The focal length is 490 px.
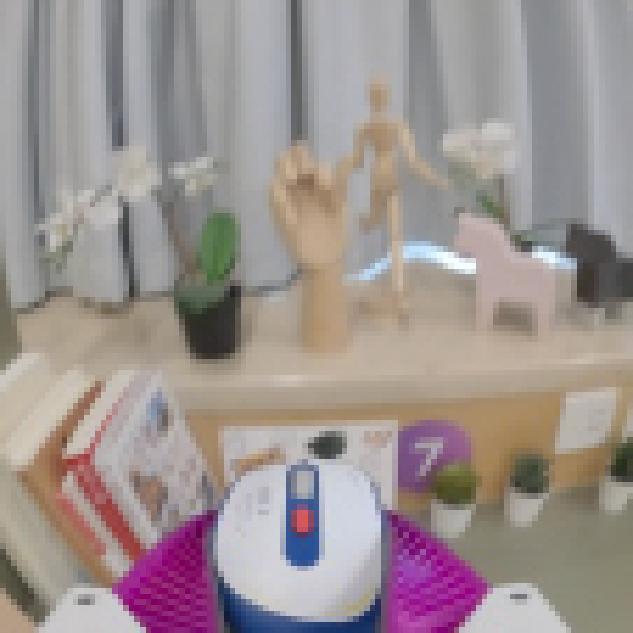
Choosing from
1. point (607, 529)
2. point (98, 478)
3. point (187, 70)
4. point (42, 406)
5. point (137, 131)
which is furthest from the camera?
point (187, 70)

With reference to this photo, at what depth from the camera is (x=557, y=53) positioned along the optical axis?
753mm

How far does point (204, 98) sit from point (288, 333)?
1.424 feet

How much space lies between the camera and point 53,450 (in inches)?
16.26

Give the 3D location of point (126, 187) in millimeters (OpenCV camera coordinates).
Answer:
(-193, -133, 463)

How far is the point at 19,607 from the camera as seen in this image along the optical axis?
416 millimetres

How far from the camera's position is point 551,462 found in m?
0.59

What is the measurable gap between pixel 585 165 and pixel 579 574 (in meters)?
0.70

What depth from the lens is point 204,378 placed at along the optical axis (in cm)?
56.0

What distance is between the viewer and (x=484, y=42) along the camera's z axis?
746mm

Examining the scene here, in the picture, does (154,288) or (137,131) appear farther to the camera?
(154,288)

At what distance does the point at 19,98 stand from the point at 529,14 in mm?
953

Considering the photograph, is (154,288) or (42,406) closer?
(42,406)

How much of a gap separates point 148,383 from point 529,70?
2.724 feet

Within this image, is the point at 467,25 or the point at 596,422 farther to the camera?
the point at 467,25

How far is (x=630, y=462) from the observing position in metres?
0.54

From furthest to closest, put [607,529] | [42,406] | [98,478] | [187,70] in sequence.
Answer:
[187,70] > [607,529] > [42,406] > [98,478]

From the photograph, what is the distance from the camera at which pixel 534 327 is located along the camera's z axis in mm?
600

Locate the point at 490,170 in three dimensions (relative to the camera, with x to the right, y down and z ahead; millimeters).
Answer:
(232, -193, 605)

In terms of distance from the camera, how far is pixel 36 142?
762 mm

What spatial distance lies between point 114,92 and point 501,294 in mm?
689

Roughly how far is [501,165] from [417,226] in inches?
11.91

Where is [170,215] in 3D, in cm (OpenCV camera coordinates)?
(-16.5, -11.6, 53.4)
